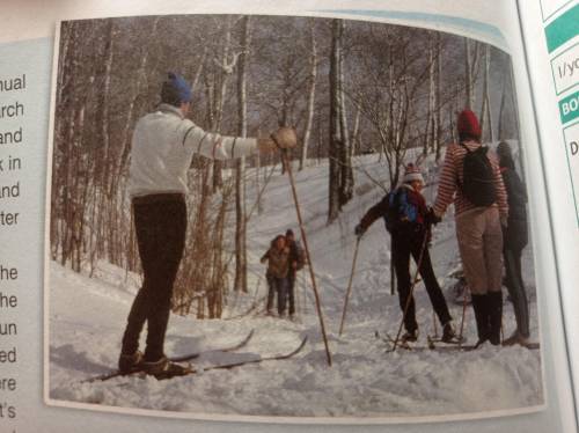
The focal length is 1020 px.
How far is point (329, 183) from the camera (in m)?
0.183
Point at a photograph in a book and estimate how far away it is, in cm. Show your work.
Position in the image: (288, 220)
Opposite edges: (52, 182), (532, 262)
Span in pixels = √((532 - 52)² + (262 - 182)²) = 487 px
True span ≈ 8.7 cm
Distance from the camera = focal length × true span / span in pixels = 1020 × 8.7 / 487 = 18.2 cm
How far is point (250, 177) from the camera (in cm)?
18.1
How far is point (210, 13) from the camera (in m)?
0.185
